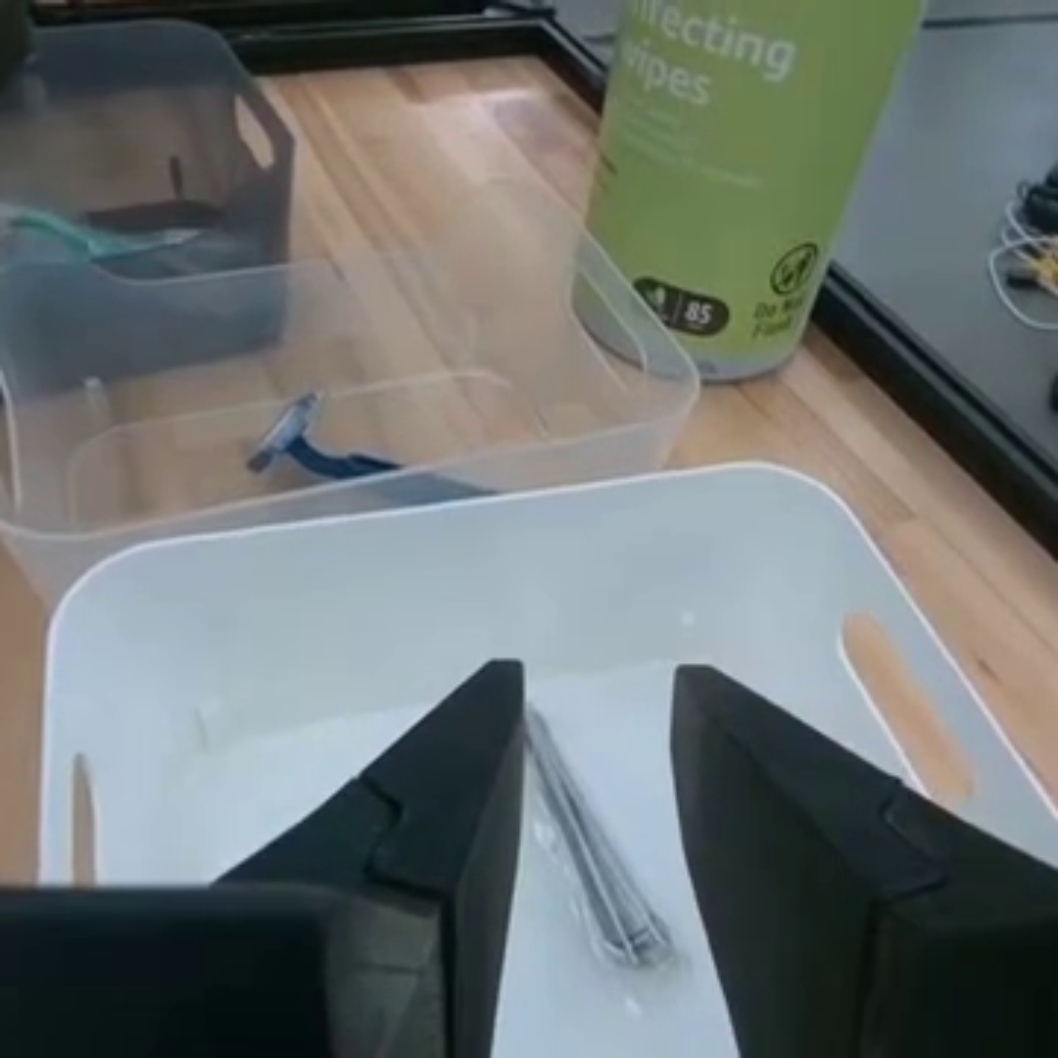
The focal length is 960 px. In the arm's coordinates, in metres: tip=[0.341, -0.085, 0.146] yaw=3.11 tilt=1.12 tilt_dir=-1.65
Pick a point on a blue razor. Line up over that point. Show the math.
Blue razor: pixel (301, 451)
Where the gripper would land: below the picture
Error right in the picture: about -0.078 m
Error up in the picture: about 0.195 m
Picture right, in the arm's axes = (cos(yaw), sin(yaw)) = (cos(3.11), sin(3.11)) = (-1.000, 0.032)
Picture up, in the arm's axes = (-sin(yaw), cos(yaw)) = (-0.032, -1.000)
Move = error right * picture right + error up * picture up = -0.078 * (-1.000, 0.032) + 0.195 * (-0.032, -1.000) = (0.072, -0.197) m
Goal = tip + move = (0.341, -0.085) + (0.072, -0.197) = (0.413, -0.282) m
Distance to move = sqrt(0.072^2 + (-0.197)^2) = 0.210 m
Lined up before the move (within 0.02 m)? 0.210 >= 0.02, so no
